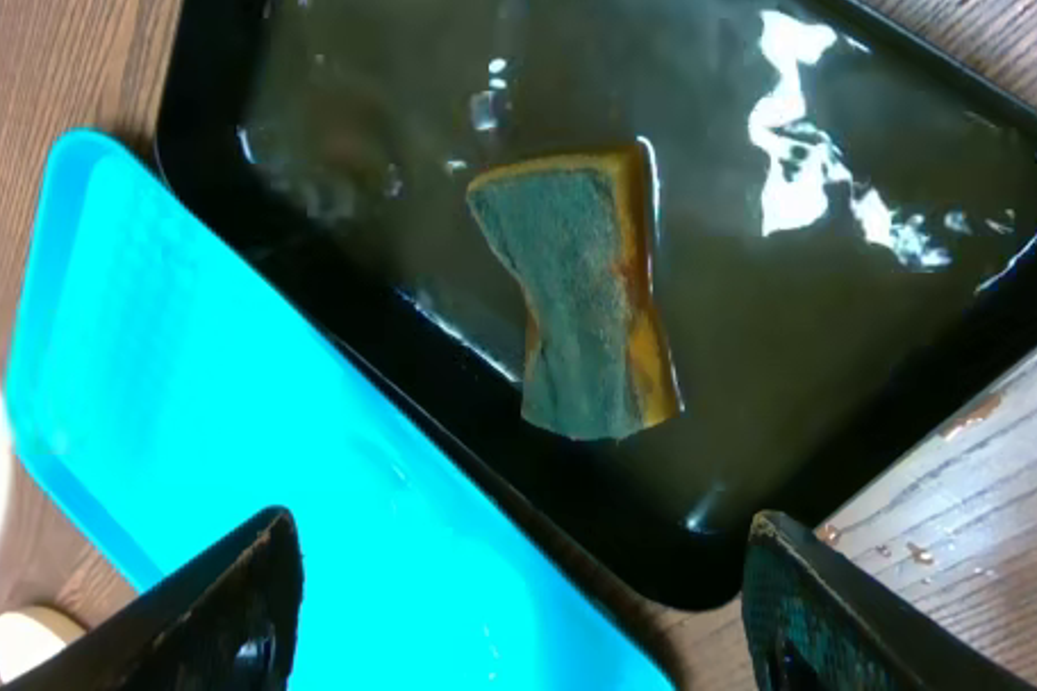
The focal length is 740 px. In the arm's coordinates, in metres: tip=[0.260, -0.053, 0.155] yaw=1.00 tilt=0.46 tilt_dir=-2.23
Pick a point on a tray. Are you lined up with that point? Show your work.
Tray: pixel (451, 23)
Spot straight below the gripper: (752, 214)
Gap right in the image ≈ -0.109 m
Gap up in the image ≈ 0.053 m
Image right, in the arm's axes = (cos(yaw), sin(yaw)) = (cos(1.00), sin(1.00)) = (0.540, 0.841)
Image up, in the arm's axes = (-sin(yaw), cos(yaw)) = (-0.841, 0.540)
Move = gap right × image right + gap up × image up = -0.109 × (0.540, 0.841) + 0.053 × (-0.841, 0.540) = (-0.103, -0.063) m
New position = tip + move = (0.260, -0.053) + (-0.103, -0.063) = (0.157, -0.116) m
Distance to move = √((-0.103)² + (-0.063)²) = 0.121 m
Lined up (within 0.02 m)? 0.121 ≥ 0.02, so no
